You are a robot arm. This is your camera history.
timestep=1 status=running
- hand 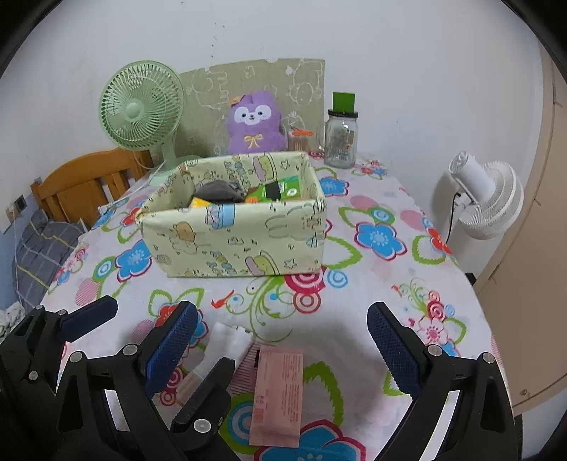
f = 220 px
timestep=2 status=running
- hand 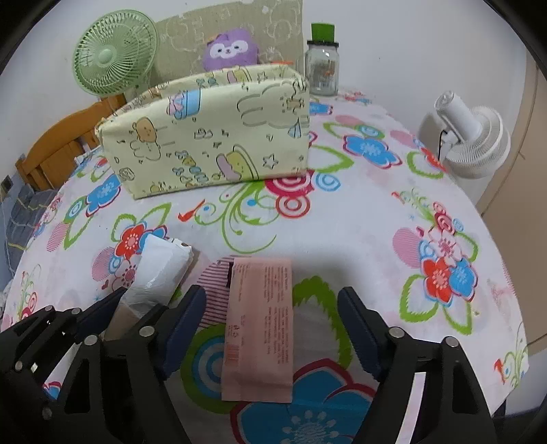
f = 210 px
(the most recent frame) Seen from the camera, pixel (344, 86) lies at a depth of 47.8 cm.
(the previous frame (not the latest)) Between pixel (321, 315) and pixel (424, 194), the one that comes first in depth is pixel (321, 315).
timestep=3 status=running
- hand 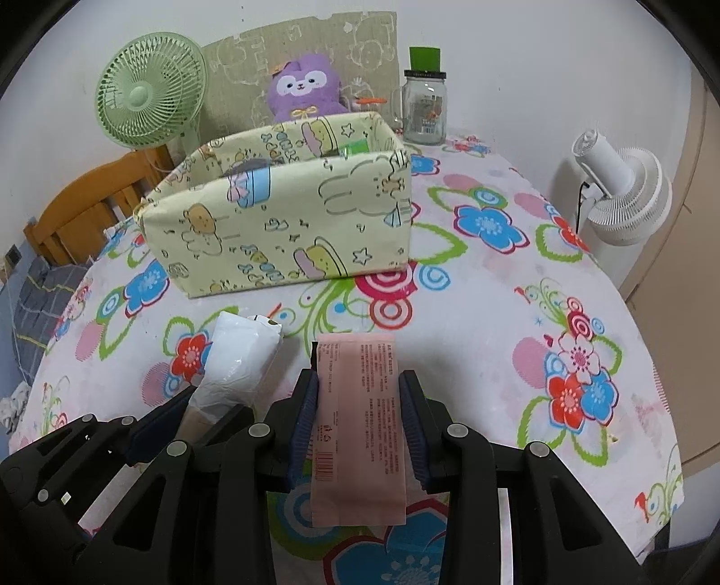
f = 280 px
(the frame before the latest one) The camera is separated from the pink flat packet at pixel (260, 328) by 11.0 cm.
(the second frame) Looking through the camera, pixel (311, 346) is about 10.9 cm away.
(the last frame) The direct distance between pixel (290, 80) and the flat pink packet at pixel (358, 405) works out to 52.6 cm.
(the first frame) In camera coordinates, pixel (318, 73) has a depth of 45.1 cm.
